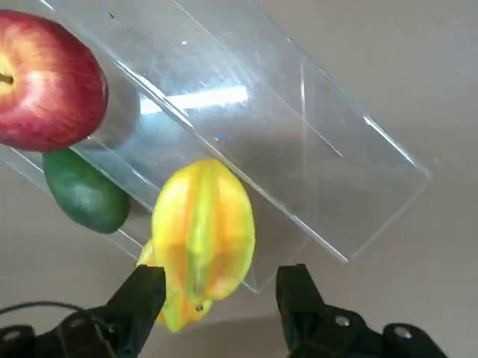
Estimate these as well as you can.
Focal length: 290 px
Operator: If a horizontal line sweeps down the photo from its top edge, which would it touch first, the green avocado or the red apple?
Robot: the red apple
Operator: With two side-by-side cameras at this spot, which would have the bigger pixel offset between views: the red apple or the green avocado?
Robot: the red apple
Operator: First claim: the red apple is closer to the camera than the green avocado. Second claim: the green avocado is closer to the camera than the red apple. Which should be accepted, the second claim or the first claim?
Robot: the first claim
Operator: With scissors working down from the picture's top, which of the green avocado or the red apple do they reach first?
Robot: the red apple
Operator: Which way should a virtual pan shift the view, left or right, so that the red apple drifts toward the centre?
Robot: left
